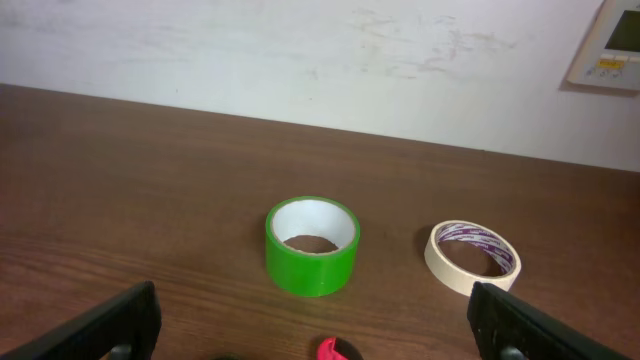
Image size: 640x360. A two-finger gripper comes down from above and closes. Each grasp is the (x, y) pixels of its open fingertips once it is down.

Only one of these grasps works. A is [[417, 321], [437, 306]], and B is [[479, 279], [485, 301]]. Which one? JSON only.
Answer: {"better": "B", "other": "misses"}

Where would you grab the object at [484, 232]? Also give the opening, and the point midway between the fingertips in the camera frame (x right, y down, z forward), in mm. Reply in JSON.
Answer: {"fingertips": [[419, 237], [445, 250]], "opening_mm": 30, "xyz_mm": [130, 73, 364]}

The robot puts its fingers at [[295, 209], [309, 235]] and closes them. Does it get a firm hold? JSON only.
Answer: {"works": true}

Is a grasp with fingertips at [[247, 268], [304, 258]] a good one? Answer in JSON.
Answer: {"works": true}

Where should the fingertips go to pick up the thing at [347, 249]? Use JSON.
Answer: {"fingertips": [[331, 249], [365, 253]]}

